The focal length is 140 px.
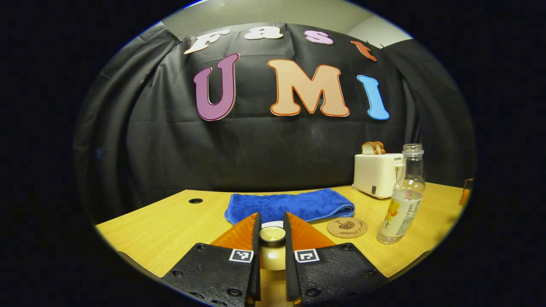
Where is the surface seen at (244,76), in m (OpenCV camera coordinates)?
(-0.121, -0.405, 0.495)

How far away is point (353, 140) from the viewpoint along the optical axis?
50.6cm

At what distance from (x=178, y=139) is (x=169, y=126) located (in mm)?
100

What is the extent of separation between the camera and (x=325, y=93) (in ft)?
1.623

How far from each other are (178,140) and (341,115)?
0.733 m

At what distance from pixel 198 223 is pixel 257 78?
62.4cm

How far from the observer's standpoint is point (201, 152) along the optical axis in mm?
520

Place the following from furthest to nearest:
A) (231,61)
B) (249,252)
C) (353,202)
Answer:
(231,61), (353,202), (249,252)

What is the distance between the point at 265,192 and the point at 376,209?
40.9 centimetres

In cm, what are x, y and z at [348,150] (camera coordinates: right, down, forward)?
(32.1, -3.0, 50.9)

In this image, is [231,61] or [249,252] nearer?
[249,252]

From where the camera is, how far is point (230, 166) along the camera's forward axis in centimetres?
52.4

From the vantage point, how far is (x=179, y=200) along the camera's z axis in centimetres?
39.6

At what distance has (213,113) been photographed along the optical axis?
50.2 cm

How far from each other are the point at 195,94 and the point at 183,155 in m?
0.330

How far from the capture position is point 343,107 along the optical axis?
497mm

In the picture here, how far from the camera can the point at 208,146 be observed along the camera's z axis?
1.701ft

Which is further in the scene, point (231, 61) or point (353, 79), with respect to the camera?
point (353, 79)

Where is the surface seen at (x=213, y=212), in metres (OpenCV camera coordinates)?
(-0.164, 0.178, 0.328)

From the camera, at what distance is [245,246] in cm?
8.3

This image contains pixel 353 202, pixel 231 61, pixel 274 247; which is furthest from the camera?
pixel 231 61

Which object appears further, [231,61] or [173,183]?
[173,183]

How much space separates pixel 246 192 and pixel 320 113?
474 millimetres
